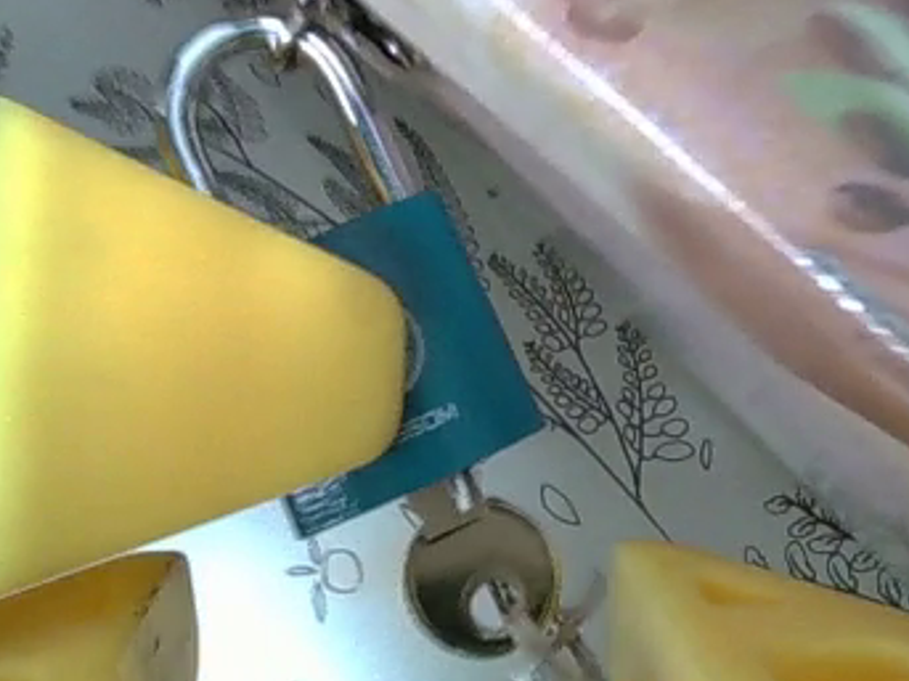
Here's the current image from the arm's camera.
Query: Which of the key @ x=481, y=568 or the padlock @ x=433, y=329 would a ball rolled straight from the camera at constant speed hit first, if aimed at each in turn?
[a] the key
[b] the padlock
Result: b
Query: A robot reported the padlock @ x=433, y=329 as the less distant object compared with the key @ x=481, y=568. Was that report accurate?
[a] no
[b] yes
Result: b
